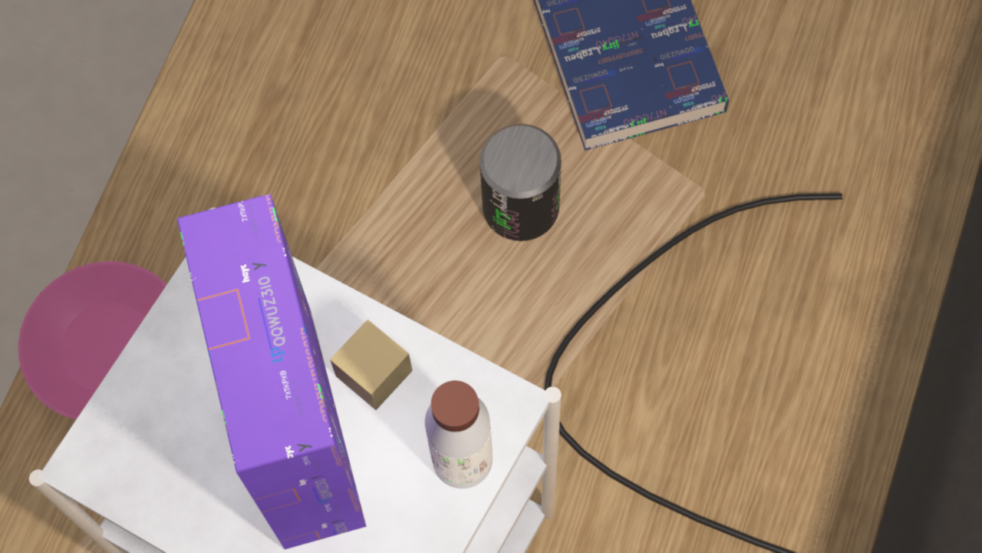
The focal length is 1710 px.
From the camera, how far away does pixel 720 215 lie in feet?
5.359

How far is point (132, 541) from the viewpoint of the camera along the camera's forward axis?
135.0 cm

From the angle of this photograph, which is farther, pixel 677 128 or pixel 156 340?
pixel 677 128

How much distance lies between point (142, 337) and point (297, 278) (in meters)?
0.171

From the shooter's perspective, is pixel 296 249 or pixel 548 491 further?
pixel 296 249

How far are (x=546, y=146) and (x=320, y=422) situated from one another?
617 millimetres

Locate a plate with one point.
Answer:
(83, 330)

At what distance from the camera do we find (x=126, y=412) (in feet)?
3.963

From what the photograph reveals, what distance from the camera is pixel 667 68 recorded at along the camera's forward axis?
65.72 inches

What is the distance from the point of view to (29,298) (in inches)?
97.71

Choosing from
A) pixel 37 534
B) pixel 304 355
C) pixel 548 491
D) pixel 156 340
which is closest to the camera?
pixel 304 355

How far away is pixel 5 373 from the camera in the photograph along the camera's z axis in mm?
2441

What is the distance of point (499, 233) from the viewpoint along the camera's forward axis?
1629 millimetres

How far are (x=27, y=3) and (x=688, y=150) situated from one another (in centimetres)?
138.1

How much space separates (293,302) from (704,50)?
776 millimetres

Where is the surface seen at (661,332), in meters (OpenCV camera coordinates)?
(0.159, 0.052, 1.600)

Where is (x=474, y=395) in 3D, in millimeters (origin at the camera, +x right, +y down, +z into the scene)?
(-10, 74, 1068)

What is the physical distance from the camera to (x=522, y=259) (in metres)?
1.628
